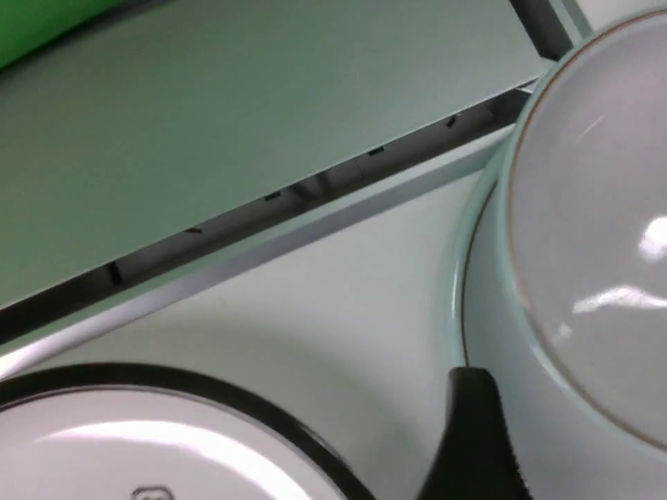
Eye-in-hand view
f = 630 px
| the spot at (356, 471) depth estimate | 186mm |
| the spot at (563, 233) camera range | 180mm |
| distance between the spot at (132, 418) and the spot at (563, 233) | 131mm |
